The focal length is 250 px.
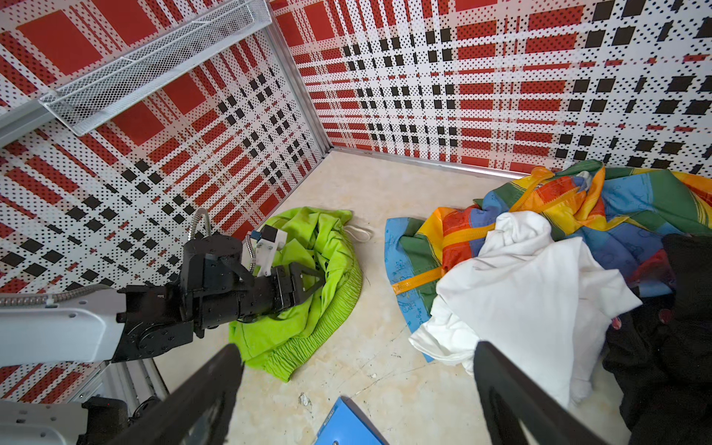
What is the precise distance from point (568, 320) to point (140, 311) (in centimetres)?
48.6

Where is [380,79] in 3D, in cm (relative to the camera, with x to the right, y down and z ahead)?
(5.3, -32.5, 62.9)

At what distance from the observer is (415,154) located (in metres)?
0.745

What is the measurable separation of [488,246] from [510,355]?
0.447 feet

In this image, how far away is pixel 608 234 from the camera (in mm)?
385

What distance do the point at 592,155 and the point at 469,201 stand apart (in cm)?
23.5

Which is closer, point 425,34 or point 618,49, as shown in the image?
point 618,49

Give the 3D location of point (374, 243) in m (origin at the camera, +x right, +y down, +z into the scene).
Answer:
(0.035, 0.056, 0.561)

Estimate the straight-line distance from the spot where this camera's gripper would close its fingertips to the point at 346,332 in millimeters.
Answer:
388

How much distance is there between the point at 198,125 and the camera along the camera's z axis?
622 millimetres

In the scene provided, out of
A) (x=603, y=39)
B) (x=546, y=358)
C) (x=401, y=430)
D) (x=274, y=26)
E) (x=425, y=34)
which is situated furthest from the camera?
(x=274, y=26)

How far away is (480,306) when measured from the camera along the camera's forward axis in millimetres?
311

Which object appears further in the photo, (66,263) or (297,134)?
(297,134)

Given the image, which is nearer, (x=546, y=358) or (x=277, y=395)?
(x=546, y=358)

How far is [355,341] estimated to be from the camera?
44.0 centimetres

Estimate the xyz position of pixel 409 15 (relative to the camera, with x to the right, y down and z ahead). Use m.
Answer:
(0.097, -0.370, 0.487)

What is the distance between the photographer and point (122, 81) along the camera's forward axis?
0.447 m

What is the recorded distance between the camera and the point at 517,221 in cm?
36.2

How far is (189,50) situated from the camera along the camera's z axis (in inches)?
19.76

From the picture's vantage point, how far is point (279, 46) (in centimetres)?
70.6

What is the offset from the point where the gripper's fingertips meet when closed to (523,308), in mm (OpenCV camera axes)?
(191, 49, 193)

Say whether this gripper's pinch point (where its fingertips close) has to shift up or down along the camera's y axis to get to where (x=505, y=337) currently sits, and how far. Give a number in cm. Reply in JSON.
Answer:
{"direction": "down", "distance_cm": 8.4}

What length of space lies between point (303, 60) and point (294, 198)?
0.378 meters

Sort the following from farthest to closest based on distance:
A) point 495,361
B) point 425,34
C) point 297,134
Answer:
point 297,134, point 425,34, point 495,361

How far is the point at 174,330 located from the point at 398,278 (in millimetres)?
336

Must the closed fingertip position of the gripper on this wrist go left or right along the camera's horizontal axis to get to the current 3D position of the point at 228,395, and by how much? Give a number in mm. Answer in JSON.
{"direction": "left", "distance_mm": 46}

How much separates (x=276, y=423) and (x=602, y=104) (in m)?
0.730
